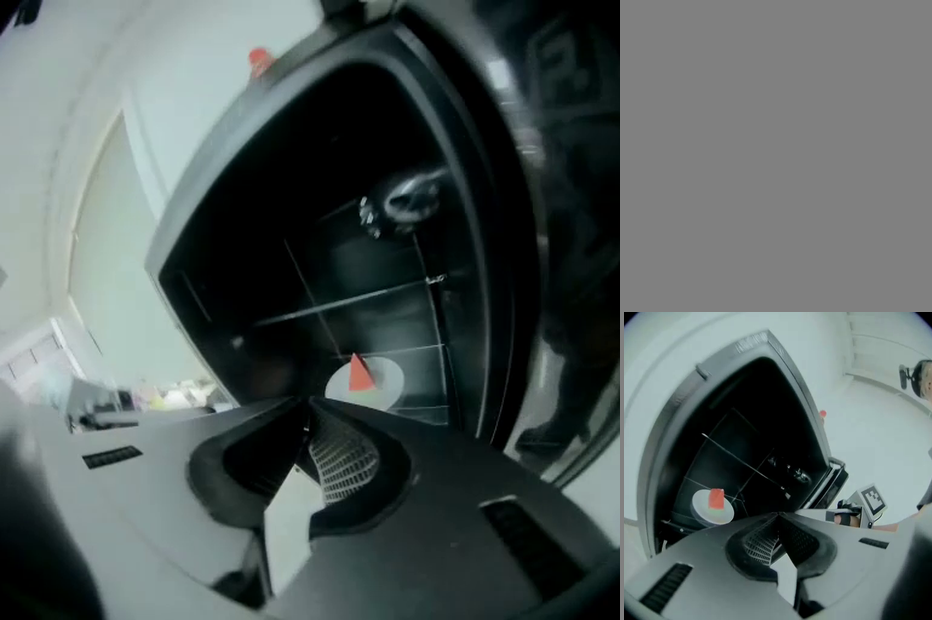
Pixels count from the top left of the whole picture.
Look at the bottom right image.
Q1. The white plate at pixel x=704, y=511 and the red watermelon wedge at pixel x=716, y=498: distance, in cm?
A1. It comes to 6 cm.

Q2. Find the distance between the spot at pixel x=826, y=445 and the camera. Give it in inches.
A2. The spot at pixel x=826, y=445 sits about 9 in away.

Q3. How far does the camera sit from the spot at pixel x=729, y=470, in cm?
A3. About 40 cm.

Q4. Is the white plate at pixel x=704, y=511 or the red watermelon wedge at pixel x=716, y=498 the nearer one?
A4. I'd say the white plate.

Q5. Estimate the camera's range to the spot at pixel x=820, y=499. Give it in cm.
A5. 27 cm from the camera.

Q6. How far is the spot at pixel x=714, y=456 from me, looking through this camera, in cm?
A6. 34 cm from the camera.

